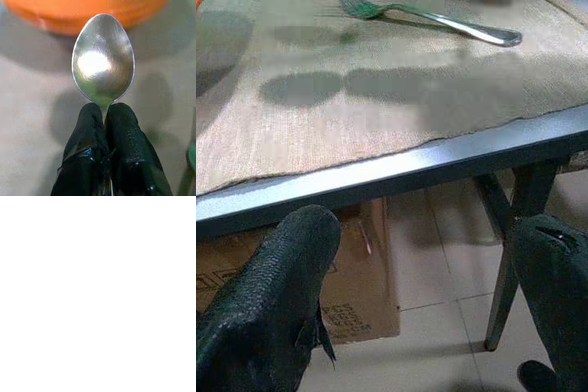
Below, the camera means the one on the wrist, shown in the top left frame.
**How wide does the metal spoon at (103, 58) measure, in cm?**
About 4.6 cm.

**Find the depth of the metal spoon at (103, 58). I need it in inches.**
About 4.3 in.

